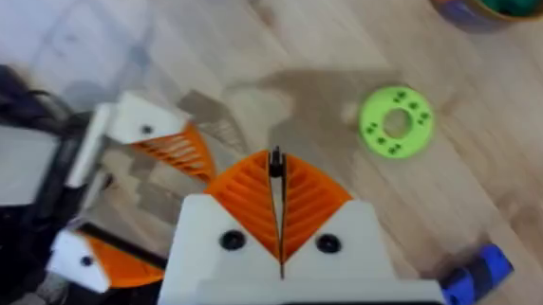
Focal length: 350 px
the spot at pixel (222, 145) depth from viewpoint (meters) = 0.458
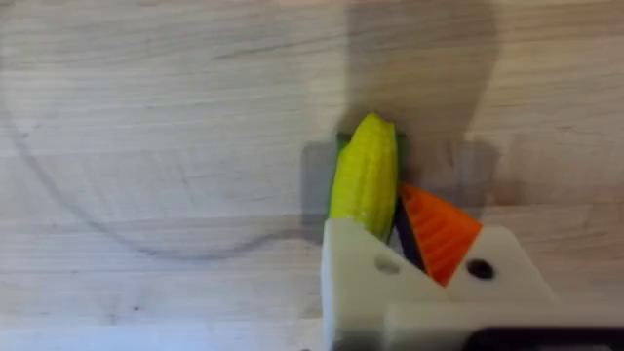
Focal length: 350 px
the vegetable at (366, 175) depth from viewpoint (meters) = 0.187
